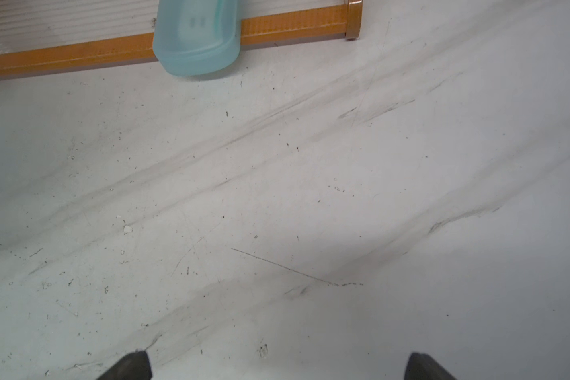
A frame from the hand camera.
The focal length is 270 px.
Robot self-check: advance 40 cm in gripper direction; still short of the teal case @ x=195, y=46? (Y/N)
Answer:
N
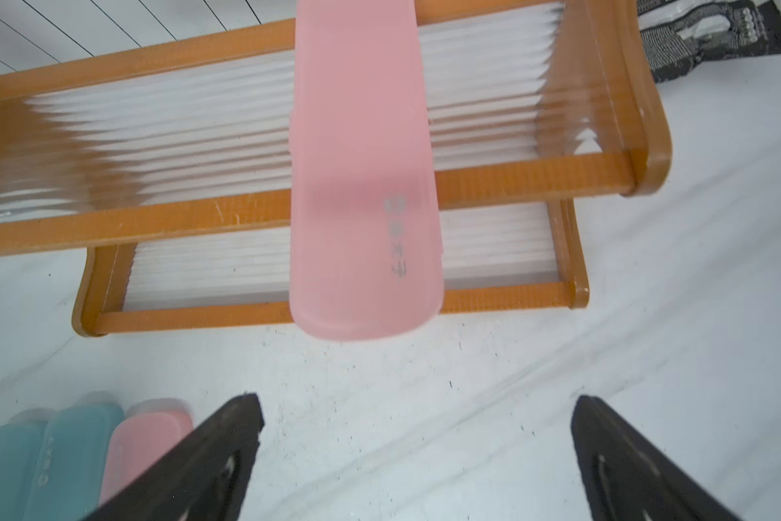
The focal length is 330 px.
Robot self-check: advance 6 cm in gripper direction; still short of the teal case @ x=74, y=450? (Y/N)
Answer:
Y
